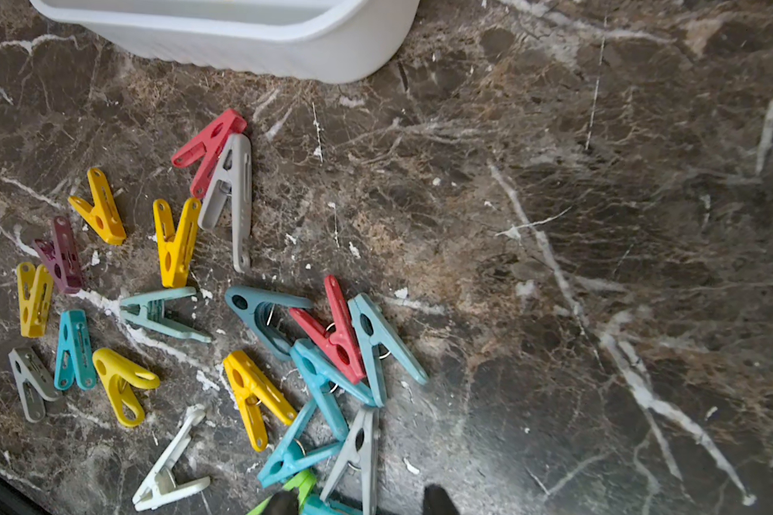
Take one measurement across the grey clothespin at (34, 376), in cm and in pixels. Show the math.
Real size ≈ 4.9 cm
Edges: (26, 348), (45, 411)
Size in pixels = sqrt((45 - 26)^2 + (411 - 348)^2) = 66 px
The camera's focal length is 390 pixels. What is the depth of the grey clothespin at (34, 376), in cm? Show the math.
Distance from the camera = focal length * real size / size in pixels = 390 * 4.9 / 66 = 29.0 cm
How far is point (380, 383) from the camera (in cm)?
20.8
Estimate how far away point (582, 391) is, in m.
0.182
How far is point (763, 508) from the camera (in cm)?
15.9
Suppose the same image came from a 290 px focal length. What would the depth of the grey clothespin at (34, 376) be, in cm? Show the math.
Distance from the camera = focal length * real size / size in pixels = 290 * 4.9 / 66 = 21.5 cm
